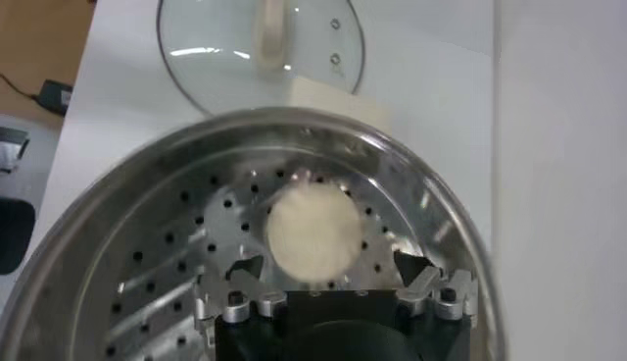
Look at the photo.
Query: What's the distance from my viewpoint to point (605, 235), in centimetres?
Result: Close to 36.0 cm.
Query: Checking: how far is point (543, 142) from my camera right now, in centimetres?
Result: The camera is 44.9 cm from point (543, 142).
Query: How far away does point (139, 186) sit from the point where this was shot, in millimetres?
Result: It's roughly 213 mm from the lens.
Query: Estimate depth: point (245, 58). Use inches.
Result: About 17.1 in from the camera.
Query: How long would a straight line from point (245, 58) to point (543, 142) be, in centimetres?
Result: It comes to 43.0 cm.
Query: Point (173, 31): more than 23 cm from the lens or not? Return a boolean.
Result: true
